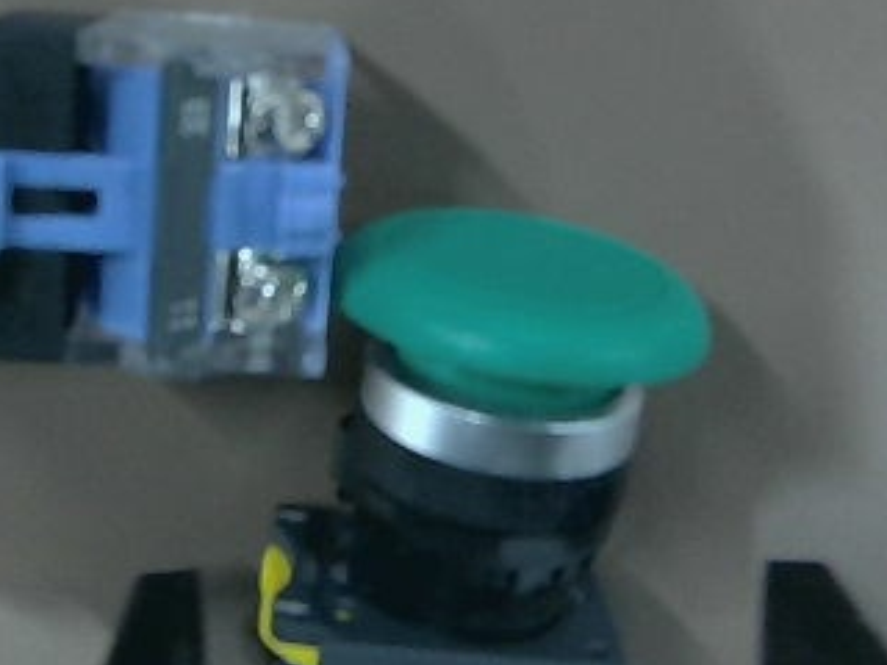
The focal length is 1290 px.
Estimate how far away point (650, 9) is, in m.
0.149
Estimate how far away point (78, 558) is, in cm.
15.5
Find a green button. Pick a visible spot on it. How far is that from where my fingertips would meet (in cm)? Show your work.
Where the fingertips would meet: pixel (476, 626), depth ≈ 16.0 cm
Green button: pixel (519, 314), depth ≈ 11.8 cm
Ahead = object depth − fingertip depth = 11.8 − 16.0 = -4.2 cm
Right of the fingertips ≈ 0.1 cm
Down from the fingertips ≈ -4.4 cm
Straight-line distance = √(ahead² + right² + down²) = √((-4.2)² + 0.1² + (-4.4)²) = 6.1 cm
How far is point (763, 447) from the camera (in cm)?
16.0
